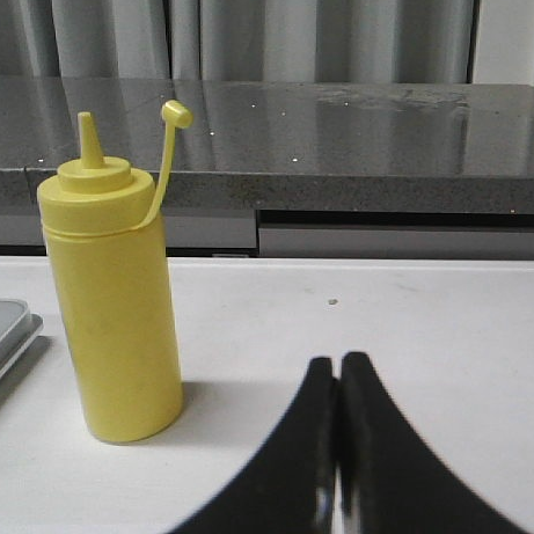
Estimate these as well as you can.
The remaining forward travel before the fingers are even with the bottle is 190 millimetres.
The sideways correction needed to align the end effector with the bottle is 132 millimetres to the left.
